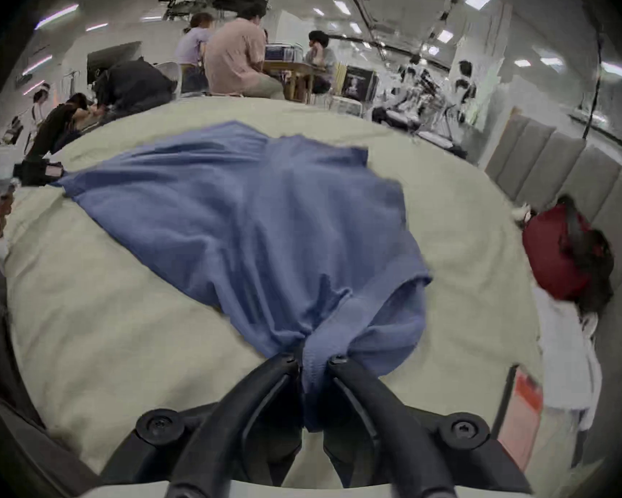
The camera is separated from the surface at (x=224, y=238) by 0.158 meters.
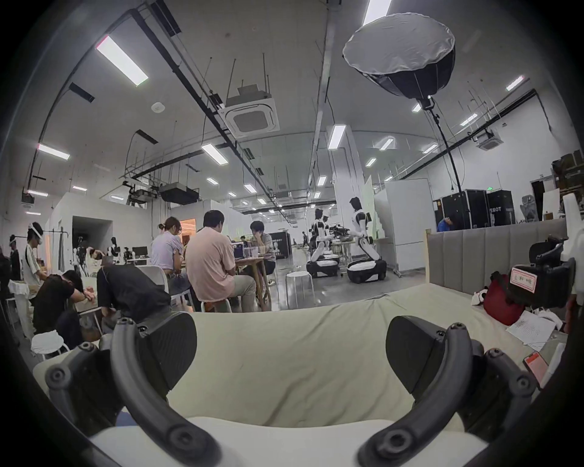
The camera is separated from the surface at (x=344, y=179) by 5.882 meters.
